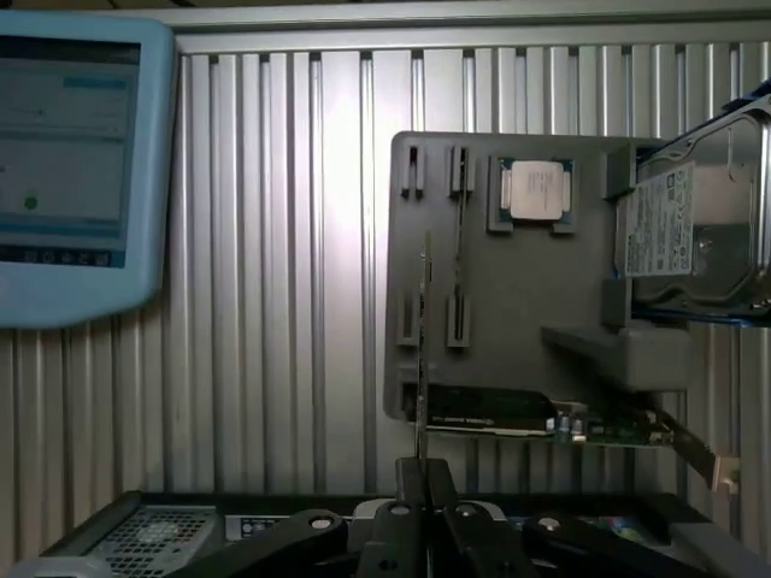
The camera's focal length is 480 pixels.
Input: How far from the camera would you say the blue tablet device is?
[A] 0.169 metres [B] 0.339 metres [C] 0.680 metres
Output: B
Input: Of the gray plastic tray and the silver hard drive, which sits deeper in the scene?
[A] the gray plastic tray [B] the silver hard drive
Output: A
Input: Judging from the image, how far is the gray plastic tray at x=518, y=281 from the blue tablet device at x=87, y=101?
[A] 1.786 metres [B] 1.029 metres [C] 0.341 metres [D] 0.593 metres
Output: C
